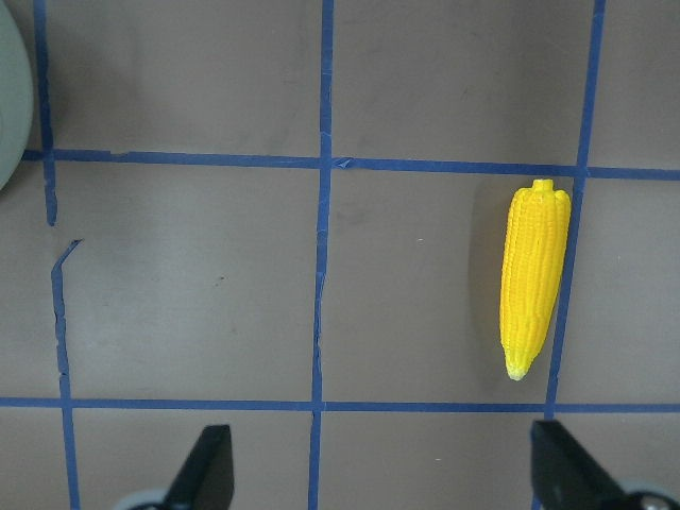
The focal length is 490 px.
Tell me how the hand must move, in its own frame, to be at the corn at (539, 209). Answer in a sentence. Go 0.151 meters to the right, 0.070 meters up and 0.265 meters forward.
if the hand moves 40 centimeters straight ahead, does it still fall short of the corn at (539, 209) No.
